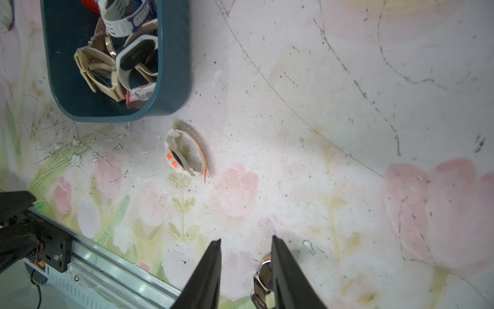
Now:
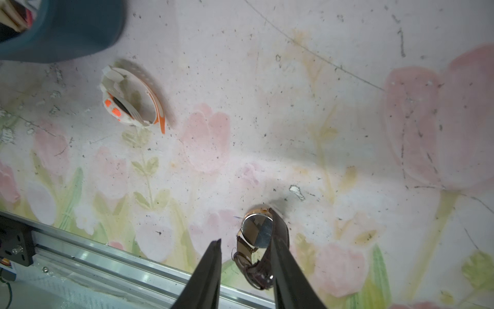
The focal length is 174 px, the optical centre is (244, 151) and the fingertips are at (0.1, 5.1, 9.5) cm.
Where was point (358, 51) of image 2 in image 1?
[364, 146]
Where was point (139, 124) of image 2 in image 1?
[189, 174]
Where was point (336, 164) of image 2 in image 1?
[344, 229]
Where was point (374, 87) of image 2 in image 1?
[376, 174]
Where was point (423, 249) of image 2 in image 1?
out of view
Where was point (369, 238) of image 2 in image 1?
[370, 298]
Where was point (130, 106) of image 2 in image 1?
[181, 157]
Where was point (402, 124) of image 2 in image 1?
[399, 206]
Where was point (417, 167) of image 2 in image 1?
[412, 243]
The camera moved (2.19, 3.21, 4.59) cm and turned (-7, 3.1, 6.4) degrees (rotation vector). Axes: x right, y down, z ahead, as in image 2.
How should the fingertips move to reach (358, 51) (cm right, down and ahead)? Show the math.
Match in image 1: (364, 146)
Lens distortion: small, but non-square pixels can throw off triangulation
Depth by eye ≈ 13.2 cm
Right of the camera ≈ 8.7 cm
Down from the camera ≈ -7.1 cm
Offset = (right, down, depth) − fingertips = (8.7, -7.1, 13.2) − (0.1, 5.1, 9.5) = (8.6, -12.2, 3.7) cm
If I closed now, would that point be between the fingertips? no
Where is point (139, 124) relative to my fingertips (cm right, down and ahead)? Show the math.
Match in image 1: (189, 174)
Lens distortion: small
Without the rotation = (189, 174) rotated by (7, -3.1, -6.4) degrees = (181, 159)
Shift in x = 181 − 139 = 42 px
Pixels from centre = 181 − 244 = -63 px
Depth = (focal length × move right − pixels from centre × move ahead) ÷ shift = (174 × 2.19 − (-63) × 4.59) ÷ 42 = (381.06 − (-289.17)) ÷ 42 = 670.23 ÷ 42 = 16.0 cm
Right of the camera ≈ -9.7 cm
Down from the camera ≈ -2.3 cm
Offset = (right, down, depth) − fingertips = (-9.7, -2.3, 16.0) − (0.1, 5.1, 9.5) = (-9.8, -7.4, 6.5) cm
If I closed now, would that point be between the fingertips? no
